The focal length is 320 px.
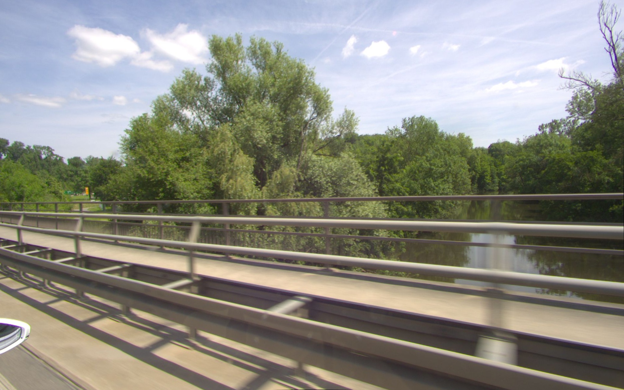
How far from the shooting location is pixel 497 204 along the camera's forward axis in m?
3.97

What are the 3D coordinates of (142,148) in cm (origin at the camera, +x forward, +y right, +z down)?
(1678, -892, -265)

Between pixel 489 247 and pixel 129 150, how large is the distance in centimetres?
1721

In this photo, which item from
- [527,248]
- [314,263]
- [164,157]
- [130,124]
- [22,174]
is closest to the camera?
[527,248]

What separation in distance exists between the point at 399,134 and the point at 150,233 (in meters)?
64.7

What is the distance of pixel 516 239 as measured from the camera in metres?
1.74

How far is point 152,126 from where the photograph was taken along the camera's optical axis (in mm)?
16518

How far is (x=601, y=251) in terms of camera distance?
11.5ft

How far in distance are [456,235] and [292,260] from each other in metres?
23.2

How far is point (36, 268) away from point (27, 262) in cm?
70

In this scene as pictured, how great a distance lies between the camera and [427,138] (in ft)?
187

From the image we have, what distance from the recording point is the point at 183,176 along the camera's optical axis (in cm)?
1833

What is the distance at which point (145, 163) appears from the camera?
55.7 ft

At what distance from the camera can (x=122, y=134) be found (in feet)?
62.1

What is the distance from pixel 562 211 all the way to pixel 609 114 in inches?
815

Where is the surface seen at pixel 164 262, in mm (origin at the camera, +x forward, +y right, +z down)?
(6672, -3089, 1242)

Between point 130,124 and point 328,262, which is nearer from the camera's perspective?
point 130,124

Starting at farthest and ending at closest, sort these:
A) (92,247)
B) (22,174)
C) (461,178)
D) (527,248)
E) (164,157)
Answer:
(461,178), (22,174), (164,157), (92,247), (527,248)

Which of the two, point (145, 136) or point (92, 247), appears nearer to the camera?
point (92, 247)

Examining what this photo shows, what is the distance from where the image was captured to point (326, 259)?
2288cm

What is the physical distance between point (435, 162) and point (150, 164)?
37665 mm

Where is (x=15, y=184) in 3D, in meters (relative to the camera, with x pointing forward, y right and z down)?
(38.12, -35.49, -1.89)

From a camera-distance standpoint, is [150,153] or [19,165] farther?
[19,165]
